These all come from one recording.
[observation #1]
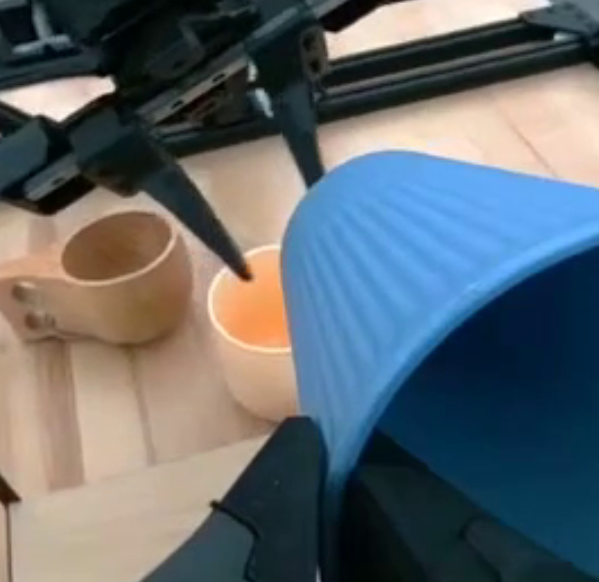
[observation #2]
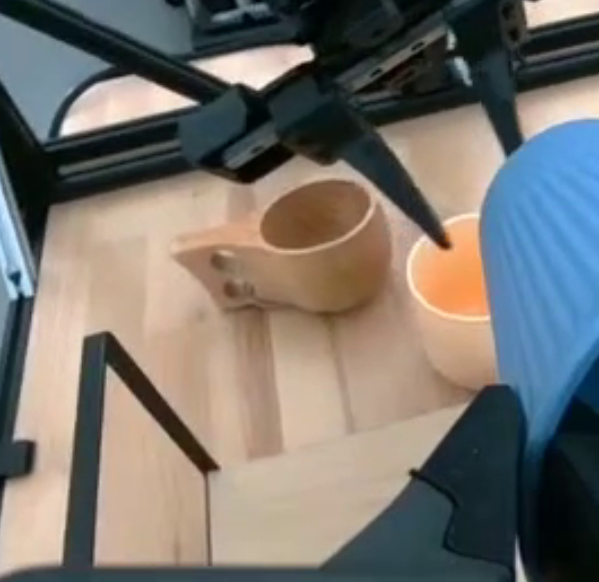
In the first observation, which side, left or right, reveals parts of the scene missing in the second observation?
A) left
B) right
B

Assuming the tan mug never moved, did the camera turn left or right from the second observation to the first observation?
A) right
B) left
A

